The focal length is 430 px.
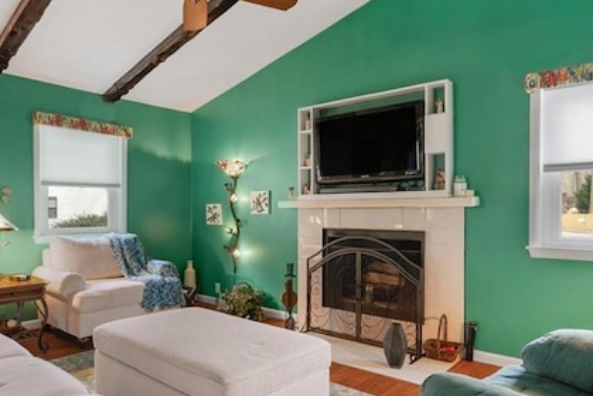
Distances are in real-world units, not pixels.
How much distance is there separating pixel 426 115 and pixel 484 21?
77 cm

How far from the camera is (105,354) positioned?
7.37ft

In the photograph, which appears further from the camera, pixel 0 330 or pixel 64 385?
pixel 0 330

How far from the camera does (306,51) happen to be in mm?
4491

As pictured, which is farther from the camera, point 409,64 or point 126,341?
point 409,64

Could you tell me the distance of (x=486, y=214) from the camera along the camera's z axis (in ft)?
11.4

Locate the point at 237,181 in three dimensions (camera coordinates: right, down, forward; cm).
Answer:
(-73, -19, 504)

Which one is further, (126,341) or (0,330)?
(0,330)

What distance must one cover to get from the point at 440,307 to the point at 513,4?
91.8 inches

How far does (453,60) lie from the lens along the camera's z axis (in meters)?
3.66

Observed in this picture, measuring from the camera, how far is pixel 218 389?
174 centimetres

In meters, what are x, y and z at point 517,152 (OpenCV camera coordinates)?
(1.57, -0.32, 3.36)

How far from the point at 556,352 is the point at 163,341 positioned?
5.78 feet

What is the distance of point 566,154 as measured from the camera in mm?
3228

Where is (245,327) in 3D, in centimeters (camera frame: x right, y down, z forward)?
(-30, 75, 239)

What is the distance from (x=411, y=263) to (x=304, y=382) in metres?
1.76

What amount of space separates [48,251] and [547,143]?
4.41 m

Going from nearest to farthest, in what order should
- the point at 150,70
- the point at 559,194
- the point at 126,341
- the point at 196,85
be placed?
the point at 126,341 → the point at 559,194 → the point at 150,70 → the point at 196,85

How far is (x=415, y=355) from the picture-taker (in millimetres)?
3431

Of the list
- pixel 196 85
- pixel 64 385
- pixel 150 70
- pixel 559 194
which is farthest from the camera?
pixel 196 85

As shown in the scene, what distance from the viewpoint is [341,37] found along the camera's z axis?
4255 mm

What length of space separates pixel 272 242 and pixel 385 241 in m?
1.34

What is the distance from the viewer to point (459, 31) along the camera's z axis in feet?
11.9
